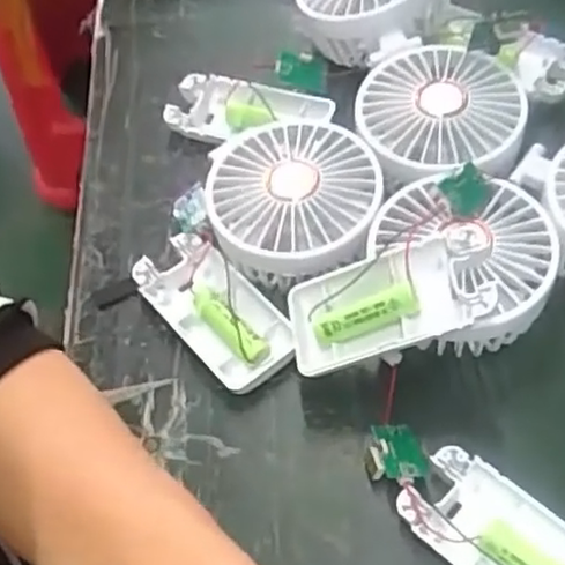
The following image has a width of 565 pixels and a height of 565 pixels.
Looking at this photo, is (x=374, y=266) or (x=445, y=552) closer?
(x=445, y=552)

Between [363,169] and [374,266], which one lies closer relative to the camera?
[374,266]

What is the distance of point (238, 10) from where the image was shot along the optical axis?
551 mm

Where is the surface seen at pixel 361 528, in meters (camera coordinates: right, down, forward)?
(0.035, 0.109, 0.341)

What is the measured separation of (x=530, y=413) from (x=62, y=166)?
1.139 m

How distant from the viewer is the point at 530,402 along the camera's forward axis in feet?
1.188

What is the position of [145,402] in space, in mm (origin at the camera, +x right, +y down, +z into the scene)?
(-68, 60, 391)

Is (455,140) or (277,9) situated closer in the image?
(455,140)

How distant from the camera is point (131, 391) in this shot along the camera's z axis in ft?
1.291

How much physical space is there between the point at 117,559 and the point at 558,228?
9.52 inches

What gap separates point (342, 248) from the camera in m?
0.377

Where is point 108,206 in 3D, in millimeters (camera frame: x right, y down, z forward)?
(-98, -42, 460)

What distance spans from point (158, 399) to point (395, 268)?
133 millimetres

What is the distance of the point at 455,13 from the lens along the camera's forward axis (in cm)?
50.6

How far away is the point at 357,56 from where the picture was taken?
1.584 feet

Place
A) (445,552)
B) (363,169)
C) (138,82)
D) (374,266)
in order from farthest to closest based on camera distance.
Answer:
(138,82) → (363,169) → (374,266) → (445,552)

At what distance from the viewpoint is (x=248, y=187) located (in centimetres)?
40.1

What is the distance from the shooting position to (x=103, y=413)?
1.065ft

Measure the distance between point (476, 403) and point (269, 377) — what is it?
99mm

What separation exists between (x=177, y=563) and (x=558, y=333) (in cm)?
22.5

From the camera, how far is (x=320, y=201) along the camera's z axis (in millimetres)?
395

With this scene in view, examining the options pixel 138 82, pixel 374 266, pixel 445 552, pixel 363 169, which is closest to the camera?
pixel 445 552

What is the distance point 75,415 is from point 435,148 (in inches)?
9.13
